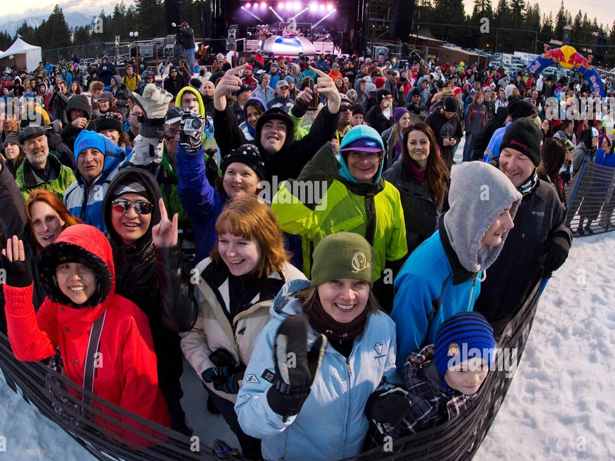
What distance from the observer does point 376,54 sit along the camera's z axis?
87.1 feet

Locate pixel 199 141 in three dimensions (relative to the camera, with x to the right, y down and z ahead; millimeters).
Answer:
(-694, -575, 3120)

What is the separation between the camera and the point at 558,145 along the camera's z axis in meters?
4.79

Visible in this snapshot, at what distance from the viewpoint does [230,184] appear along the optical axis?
125 inches

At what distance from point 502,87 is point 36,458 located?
17.0 meters

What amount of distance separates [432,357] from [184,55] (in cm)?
1462

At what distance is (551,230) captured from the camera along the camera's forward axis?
349 cm

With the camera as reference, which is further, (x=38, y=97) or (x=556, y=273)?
(x=38, y=97)

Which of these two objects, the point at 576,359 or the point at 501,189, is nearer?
the point at 501,189

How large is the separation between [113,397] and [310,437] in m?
1.13

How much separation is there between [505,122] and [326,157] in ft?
10.4

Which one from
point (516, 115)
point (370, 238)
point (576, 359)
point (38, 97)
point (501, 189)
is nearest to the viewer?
point (501, 189)

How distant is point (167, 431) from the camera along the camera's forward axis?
2.20 metres

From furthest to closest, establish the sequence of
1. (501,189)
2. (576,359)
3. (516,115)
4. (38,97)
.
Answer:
(38,97) > (516,115) > (576,359) > (501,189)

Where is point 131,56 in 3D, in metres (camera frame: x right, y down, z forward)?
(-8.08, -7.97, 22.12)

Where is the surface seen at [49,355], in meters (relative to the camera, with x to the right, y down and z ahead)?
(-1.33, 0.64, 2.50)

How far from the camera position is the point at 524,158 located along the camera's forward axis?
3283mm

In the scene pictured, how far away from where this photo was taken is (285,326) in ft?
5.81

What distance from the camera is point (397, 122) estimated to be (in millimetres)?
6615

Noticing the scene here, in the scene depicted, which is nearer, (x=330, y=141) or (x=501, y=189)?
(x=501, y=189)

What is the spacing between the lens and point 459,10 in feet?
212

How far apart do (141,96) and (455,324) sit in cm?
385

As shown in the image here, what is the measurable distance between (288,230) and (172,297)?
2.96 feet
